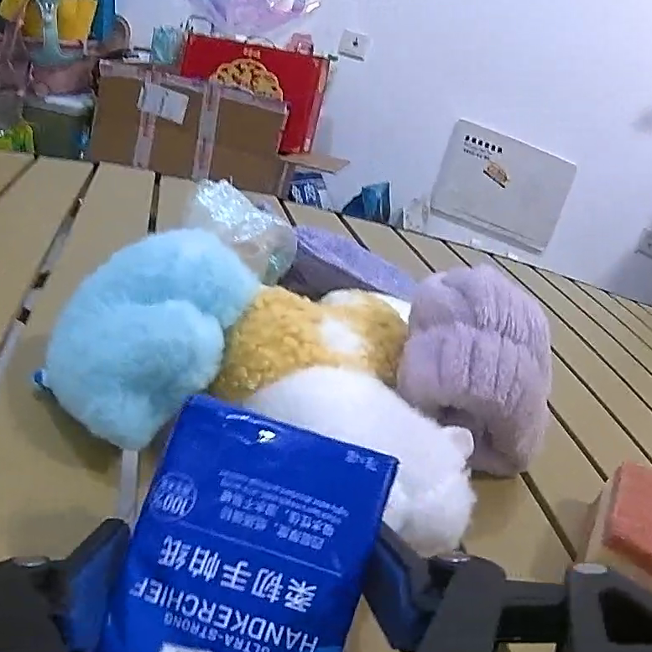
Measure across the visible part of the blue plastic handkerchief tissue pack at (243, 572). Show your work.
Physical size ≈ 5.1 cm
Edges: (129, 535), (355, 608)
Size in the image = √((355 - 129)² + (608 - 535)²) = 237 px
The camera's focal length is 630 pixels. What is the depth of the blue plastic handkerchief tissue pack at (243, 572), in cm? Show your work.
Depth = focal length × physical size / size in the image = 630 × 5.1 / 237 = 13.6 cm
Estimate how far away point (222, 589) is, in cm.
12.6
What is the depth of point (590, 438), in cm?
32.3
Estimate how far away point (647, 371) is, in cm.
45.6
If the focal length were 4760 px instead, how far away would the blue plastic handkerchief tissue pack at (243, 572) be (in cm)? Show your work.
Depth = focal length × physical size / size in the image = 4760 × 5.1 / 237 = 102.4 cm
